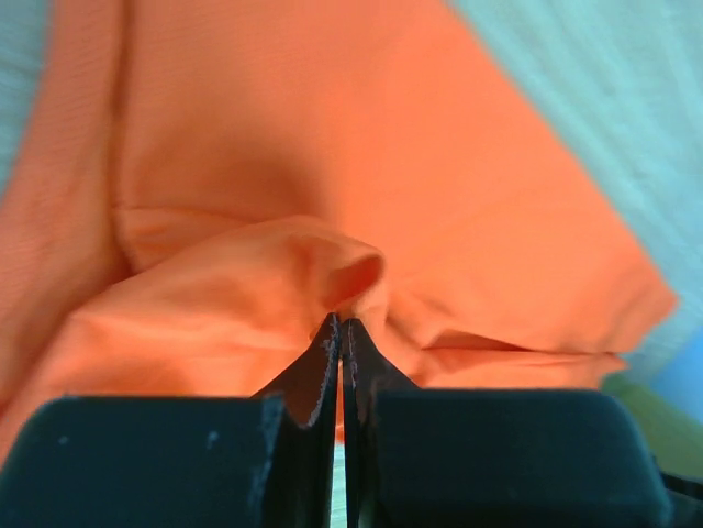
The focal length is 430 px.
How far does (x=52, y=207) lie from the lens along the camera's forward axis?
4.90 inches

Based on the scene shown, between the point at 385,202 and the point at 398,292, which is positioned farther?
the point at 398,292

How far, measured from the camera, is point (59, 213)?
127 mm

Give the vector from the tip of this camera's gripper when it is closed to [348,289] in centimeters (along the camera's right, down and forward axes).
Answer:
(0.2, -1.0, 0.6)

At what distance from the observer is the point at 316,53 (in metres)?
0.138

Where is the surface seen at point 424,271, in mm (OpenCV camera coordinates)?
(40, 3, 238)

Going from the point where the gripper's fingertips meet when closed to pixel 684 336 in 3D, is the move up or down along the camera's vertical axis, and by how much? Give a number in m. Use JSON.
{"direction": "down", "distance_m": 0.097}

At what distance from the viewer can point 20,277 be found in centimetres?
13.0

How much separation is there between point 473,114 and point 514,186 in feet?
0.204

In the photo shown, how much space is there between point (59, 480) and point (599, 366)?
0.538 meters

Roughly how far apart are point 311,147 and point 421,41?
5.5cm

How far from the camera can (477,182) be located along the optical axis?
0.710ft

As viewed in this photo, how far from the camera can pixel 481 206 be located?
23.0cm

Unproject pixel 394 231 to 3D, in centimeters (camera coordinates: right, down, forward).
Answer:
(2.0, -1.7, 20.7)

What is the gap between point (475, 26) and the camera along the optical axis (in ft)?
0.540

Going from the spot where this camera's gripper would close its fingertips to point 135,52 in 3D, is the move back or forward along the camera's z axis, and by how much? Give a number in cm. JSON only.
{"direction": "back", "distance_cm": 3.5}

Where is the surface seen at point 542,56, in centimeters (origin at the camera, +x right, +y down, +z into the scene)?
(8.6, -9.5, 19.3)

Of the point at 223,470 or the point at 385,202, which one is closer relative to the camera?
the point at 223,470

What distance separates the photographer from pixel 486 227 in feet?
0.804

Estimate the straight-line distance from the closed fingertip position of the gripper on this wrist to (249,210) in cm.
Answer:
5.3

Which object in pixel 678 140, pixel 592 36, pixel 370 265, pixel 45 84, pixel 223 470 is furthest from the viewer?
pixel 678 140

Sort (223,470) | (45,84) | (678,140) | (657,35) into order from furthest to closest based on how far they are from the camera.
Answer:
(678,140) > (657,35) > (45,84) > (223,470)

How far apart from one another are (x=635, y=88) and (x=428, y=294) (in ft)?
0.548

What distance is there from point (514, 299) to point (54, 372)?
271mm

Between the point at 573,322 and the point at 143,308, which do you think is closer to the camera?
the point at 143,308

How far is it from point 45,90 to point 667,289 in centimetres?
60.9

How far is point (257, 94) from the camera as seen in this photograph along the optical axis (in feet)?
0.448
